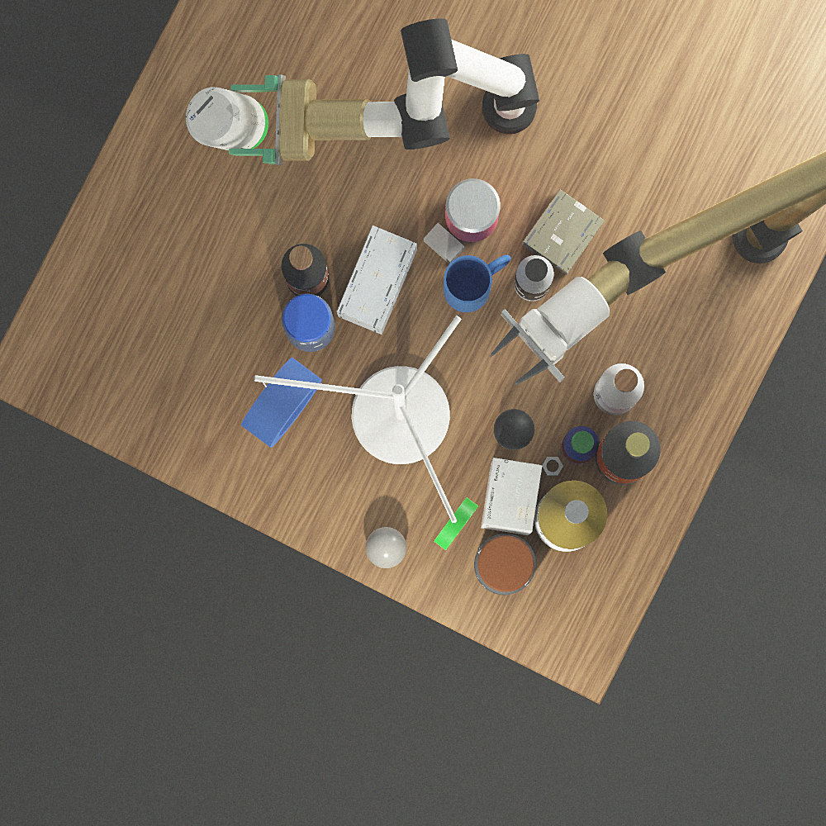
1. camera to the spot at x=322, y=290 distance pls
a: 28.2 feet
b: 13.5 feet
c: 59.3 feet
d: 6.4 feet
b: 13.5 feet
2. How far back from the lens is the jar seen at x=308, y=322?
a: 6.1 feet
b: 13.1 feet
c: 28.1 feet
d: 60.4 feet
b: 13.1 feet
3. Give the depth of the bottle seen at x=628, y=453 relative to the camera.
a: 2.1 feet
b: 12.6 feet
c: 3.8 feet
d: 6.9 feet
b: 12.6 feet
4. Depth estimate for the spot at x=362, y=322, please.
a: 27.5 feet
b: 56.9 feet
c: 13.3 feet
c: 13.3 feet
5. How far into the scene is the spot at x=279, y=327, counting from the camera?
a: 13.5 feet
b: 19.3 feet
a: 13.5 feet
6. What distance separates the spot at x=471, y=265 from the camera?
a: 13.4 feet
b: 24.5 feet
a: 13.4 feet
7. How far does the camera sit from the spot at x=310, y=244?
a: 27.2 feet
b: 13.6 feet
b: 13.6 feet
